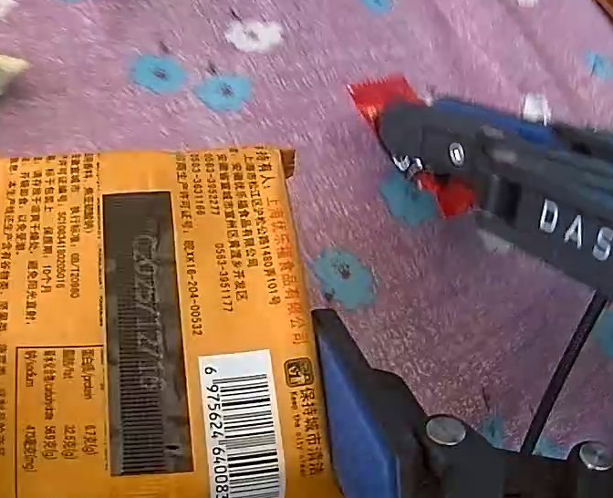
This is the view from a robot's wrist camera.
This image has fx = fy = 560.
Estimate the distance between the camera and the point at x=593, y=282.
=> 0.111 meters
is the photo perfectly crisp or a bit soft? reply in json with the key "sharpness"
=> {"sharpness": "a bit soft"}
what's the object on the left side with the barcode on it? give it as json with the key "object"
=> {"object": "orange food packet"}
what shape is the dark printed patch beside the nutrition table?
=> it's a long, narrow rectangle.
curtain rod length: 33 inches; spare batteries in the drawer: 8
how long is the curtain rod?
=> the curtain rod is 33 inches long.
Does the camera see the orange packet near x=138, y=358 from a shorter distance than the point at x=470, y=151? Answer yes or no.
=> Yes
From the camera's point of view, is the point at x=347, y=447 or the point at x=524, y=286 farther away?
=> The point at x=524, y=286
